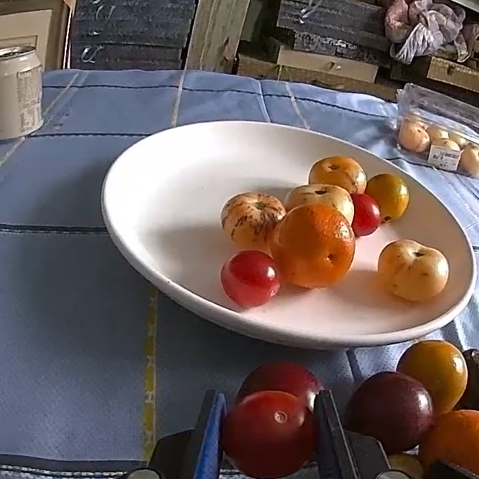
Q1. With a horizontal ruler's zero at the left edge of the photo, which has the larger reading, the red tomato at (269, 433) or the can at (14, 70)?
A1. the red tomato

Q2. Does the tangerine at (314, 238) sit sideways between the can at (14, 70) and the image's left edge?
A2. no

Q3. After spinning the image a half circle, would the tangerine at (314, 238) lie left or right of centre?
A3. left

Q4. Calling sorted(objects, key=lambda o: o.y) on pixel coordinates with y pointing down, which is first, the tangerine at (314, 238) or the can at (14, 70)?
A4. the can

